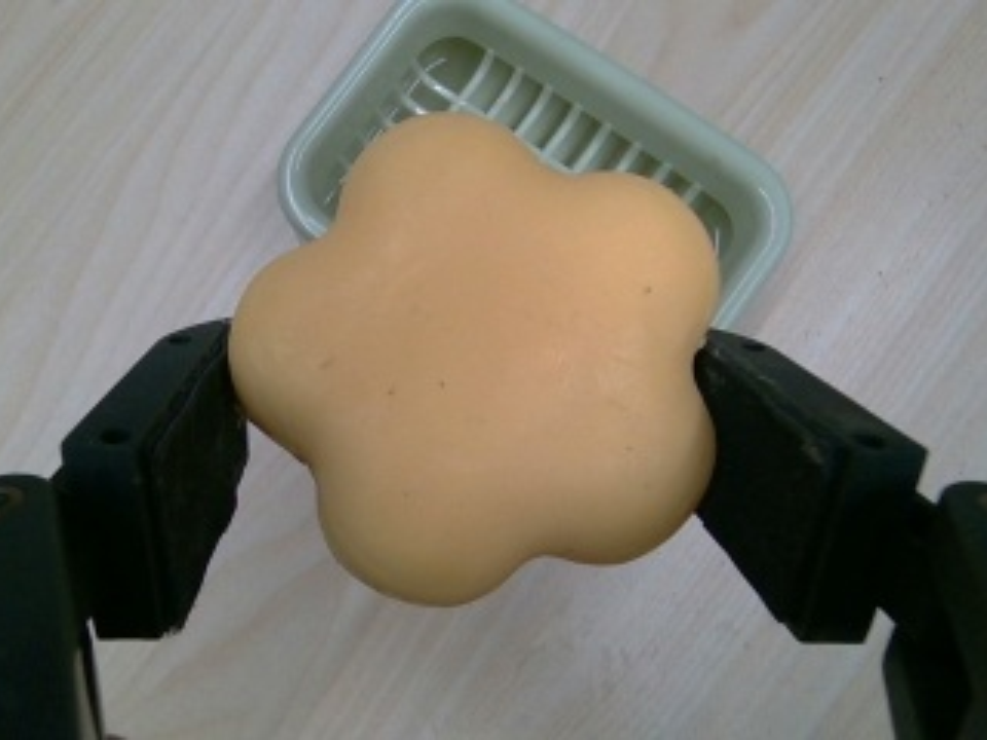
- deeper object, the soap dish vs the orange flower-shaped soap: the soap dish
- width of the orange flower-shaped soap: 6 centimeters
